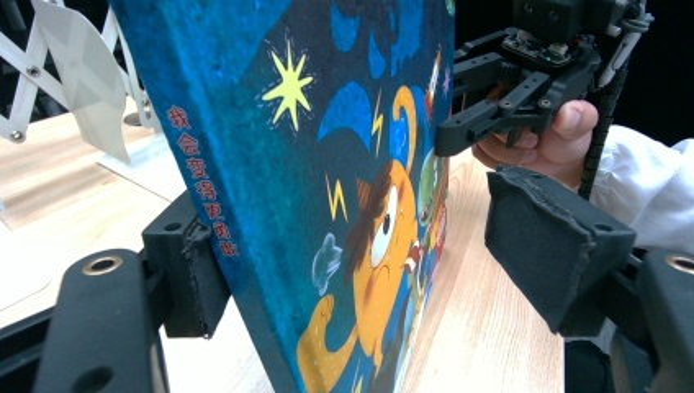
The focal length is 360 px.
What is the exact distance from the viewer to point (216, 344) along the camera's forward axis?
0.224 m

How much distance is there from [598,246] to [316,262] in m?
0.059

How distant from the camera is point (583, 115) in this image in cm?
22.9

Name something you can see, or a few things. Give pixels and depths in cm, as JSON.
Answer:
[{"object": "cover", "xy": [328, 164], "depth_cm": 8.3}]

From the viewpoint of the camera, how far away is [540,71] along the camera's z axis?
9.40 inches

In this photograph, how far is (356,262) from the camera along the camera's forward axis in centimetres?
10.4

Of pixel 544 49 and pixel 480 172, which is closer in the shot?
pixel 544 49

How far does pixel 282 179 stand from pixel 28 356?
2.06 inches

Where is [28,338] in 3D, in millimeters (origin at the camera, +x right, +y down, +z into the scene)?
(-55, 24, 60)

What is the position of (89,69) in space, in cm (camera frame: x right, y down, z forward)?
(-21.9, -10.8, 30.0)

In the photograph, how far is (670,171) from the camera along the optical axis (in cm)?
26.3

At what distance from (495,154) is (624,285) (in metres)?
0.222

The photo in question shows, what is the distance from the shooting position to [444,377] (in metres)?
0.223

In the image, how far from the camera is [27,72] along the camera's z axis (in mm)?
310

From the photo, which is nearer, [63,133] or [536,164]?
[536,164]

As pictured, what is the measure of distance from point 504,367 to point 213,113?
25.0 centimetres

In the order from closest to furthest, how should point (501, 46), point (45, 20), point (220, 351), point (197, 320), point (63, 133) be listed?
point (197, 320) < point (220, 351) < point (501, 46) < point (45, 20) < point (63, 133)

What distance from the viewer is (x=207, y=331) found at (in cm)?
7.6
